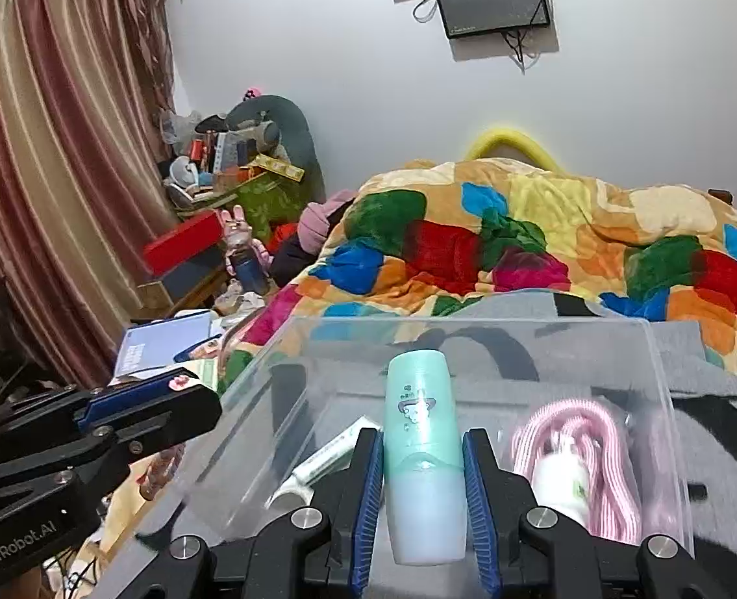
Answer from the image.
pixel of the white tube = <329, 455>
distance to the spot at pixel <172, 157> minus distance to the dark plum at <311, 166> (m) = Not in this picture
nearer of the mint-green bottle and the spot at pixel <311, 93> = mint-green bottle
